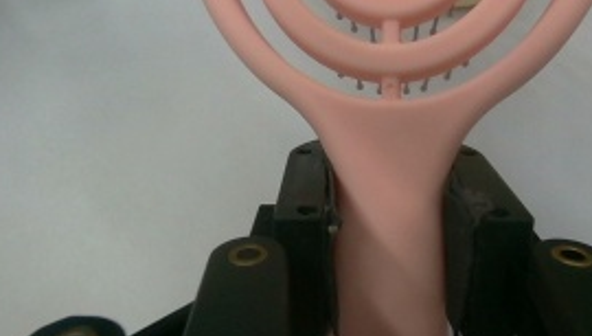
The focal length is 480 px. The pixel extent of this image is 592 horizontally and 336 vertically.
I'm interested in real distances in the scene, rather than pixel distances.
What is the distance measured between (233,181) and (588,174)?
14.5cm

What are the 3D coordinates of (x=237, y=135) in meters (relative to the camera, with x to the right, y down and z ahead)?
(-0.025, -0.014, 0.210)

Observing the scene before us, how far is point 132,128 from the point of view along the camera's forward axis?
0.216 m

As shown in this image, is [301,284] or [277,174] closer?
[301,284]

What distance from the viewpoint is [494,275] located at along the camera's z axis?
2.48 inches

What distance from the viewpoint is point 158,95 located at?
224mm

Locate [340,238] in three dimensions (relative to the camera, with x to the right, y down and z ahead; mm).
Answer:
(7, 11, 76)

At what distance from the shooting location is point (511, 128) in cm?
19.8

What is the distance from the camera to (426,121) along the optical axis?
72 millimetres

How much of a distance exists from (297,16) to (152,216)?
14.2 cm

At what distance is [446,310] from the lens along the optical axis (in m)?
0.074

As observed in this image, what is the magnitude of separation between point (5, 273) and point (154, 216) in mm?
58

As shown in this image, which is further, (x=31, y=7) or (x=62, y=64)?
(x=31, y=7)

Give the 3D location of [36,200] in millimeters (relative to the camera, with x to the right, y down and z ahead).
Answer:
(-105, 13, 203)

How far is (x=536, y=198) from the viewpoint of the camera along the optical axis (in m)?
0.182

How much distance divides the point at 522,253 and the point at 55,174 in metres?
0.197

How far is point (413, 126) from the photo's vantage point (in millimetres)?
72

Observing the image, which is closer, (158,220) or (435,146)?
(435,146)

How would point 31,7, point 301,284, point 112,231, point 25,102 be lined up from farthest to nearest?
1. point 31,7
2. point 25,102
3. point 112,231
4. point 301,284

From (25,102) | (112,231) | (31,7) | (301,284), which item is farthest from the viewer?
(31,7)

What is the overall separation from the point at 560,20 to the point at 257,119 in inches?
6.19

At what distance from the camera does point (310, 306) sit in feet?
0.221

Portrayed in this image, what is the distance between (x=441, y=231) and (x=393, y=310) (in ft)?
0.047
